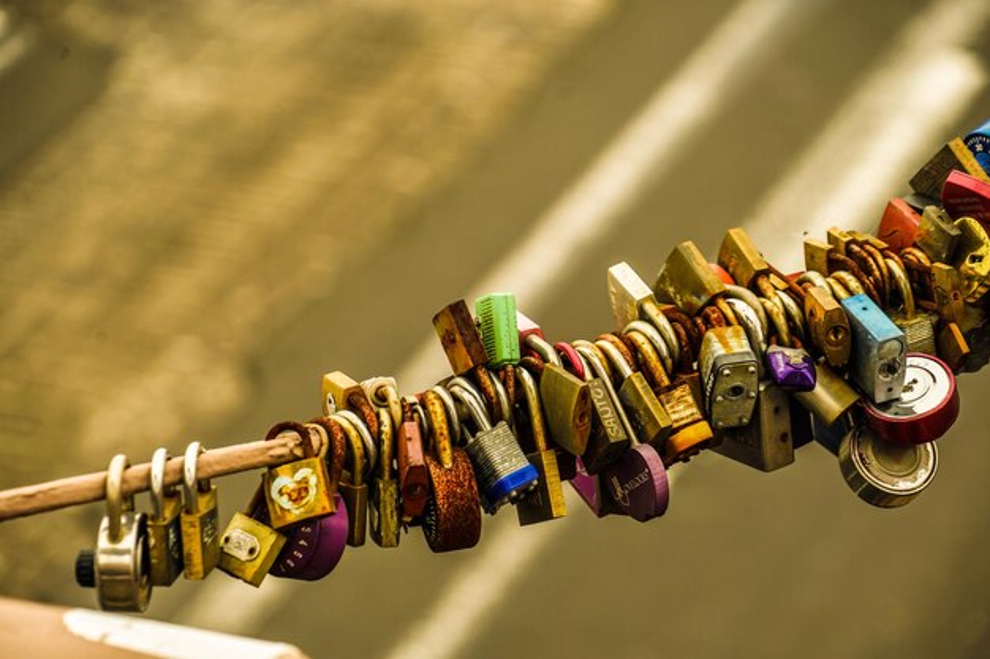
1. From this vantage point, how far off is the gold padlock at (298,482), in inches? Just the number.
43
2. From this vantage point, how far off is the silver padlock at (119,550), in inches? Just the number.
41
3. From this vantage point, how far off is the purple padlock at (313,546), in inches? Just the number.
43
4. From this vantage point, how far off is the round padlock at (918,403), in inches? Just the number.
47
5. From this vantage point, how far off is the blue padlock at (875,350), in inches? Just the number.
46
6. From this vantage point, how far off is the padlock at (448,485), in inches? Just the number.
44
